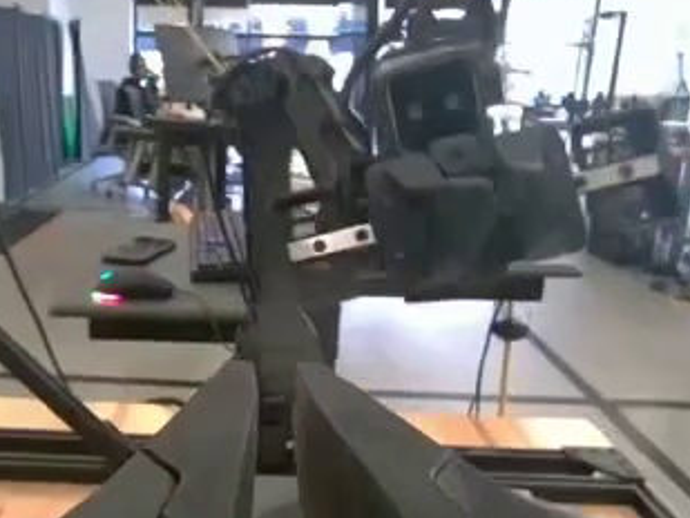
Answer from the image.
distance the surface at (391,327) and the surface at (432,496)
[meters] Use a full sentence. The estimated distance from the surface at (432,496) to the surface at (391,327) is 3.69 m.
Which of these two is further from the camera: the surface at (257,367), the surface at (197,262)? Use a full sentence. Measured from the camera, the farther of the surface at (257,367) and the surface at (197,262) is the surface at (197,262).
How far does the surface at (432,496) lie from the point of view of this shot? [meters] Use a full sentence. Along the camera's viewing axis, the surface at (432,496) is 0.07 m out.
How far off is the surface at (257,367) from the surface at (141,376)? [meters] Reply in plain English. Straight-line distance, the surface at (141,376) to the surface at (257,367): 2.43 m.
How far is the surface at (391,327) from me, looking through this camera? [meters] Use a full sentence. Measured from the camera, the surface at (391,327) is 3.74 m away.
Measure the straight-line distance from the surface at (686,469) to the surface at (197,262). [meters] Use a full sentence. The surface at (686,469) and the surface at (197,262) are 2.12 m apart.
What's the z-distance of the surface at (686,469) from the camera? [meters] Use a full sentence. From the lens, the surface at (686,469) is about 2.66 m away.
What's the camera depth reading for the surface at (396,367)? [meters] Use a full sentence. The surface at (396,367) lies at roughly 3.29 m from the camera.
